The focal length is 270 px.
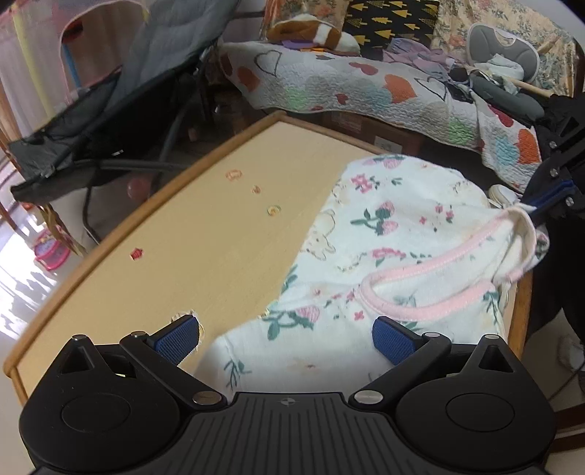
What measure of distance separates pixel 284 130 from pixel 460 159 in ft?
2.48

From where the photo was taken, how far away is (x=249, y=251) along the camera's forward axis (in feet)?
0.78

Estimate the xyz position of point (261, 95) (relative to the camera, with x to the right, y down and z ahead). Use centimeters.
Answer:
(-10.6, -61.8, 94.3)

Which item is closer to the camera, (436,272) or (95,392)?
(95,392)

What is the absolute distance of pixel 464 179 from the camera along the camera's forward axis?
203 millimetres

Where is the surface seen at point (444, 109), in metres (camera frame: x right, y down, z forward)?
(0.459, -0.429, 0.636)

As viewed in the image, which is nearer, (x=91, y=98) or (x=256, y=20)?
(x=91, y=98)

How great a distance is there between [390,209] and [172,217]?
21.1 centimetres

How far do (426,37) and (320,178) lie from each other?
42.26 inches

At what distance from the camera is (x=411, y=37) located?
0.77m

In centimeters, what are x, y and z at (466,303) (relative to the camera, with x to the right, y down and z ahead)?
(10.3, 2.9, 13.4)

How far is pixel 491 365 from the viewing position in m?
0.07

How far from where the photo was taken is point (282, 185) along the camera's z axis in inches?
11.20

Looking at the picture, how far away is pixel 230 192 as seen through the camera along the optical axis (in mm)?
281

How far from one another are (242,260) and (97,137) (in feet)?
1.56

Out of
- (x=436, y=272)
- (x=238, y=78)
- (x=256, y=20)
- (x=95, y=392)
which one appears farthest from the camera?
(x=256, y=20)

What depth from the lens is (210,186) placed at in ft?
0.95

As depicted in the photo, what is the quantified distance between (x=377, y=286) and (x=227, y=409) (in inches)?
5.13

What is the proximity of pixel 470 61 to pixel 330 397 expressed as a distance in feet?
4.19

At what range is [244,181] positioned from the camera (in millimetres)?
290

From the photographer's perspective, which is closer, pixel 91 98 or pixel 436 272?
pixel 436 272

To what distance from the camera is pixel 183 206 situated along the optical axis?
0.27 m

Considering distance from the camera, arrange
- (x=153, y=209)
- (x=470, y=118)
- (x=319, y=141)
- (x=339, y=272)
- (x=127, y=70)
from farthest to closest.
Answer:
(x=127, y=70), (x=470, y=118), (x=319, y=141), (x=153, y=209), (x=339, y=272)
